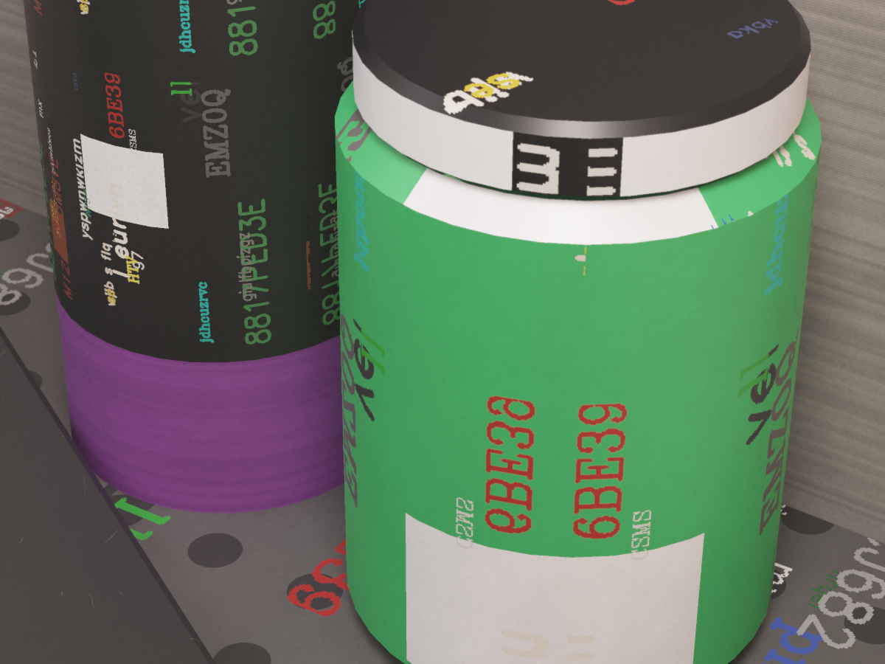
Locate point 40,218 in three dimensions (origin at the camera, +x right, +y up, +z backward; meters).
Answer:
(-0.108, 0.031, -0.592)

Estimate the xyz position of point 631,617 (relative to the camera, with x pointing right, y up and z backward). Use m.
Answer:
(0.035, -0.054, -0.413)

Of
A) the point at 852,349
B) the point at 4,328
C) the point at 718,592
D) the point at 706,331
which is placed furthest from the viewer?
the point at 4,328

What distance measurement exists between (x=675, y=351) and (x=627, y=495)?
3.1 cm

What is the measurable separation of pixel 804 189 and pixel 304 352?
0.126m

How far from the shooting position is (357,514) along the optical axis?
43.3cm

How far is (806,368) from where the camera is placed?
0.467 metres

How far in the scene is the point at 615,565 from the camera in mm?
404

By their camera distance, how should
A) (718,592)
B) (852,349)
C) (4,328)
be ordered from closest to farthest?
(718,592) → (852,349) → (4,328)

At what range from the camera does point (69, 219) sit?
0.459m

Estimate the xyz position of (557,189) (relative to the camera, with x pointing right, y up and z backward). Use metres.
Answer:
(0.019, 0.024, -0.365)

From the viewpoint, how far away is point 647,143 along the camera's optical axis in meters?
0.361

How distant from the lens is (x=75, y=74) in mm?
435

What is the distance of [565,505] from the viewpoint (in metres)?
0.396

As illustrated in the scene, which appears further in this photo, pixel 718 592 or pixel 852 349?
pixel 852 349

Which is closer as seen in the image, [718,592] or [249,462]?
[718,592]

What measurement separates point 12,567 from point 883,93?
19.8 centimetres

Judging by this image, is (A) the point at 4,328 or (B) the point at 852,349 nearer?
(B) the point at 852,349

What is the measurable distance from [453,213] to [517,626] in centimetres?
8.7

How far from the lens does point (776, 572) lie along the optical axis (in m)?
0.468

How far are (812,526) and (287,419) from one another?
11.7 centimetres

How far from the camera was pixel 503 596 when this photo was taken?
410mm

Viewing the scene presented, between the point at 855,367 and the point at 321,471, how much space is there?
0.390ft
